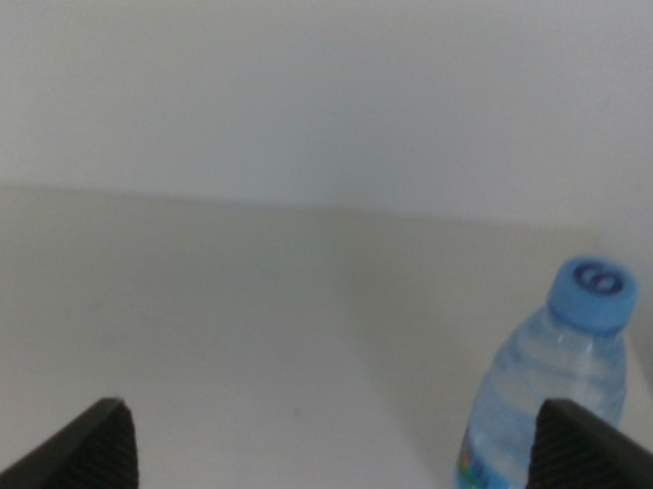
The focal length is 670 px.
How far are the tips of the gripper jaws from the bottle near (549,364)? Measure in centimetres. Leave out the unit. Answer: 19.6
